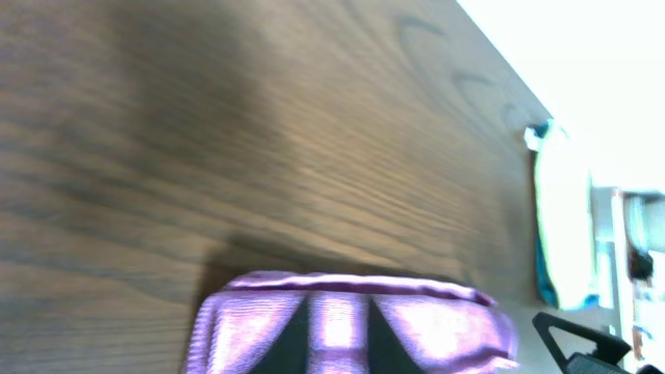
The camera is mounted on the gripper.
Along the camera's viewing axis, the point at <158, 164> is 0.159 m out.
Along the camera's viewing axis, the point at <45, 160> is 0.131 m out.
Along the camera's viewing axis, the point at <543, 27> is 0.467 m out.
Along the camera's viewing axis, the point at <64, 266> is 0.133 m out.
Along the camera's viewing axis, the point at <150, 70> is 0.160 m out.
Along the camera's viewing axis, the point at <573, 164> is 0.651 m out.
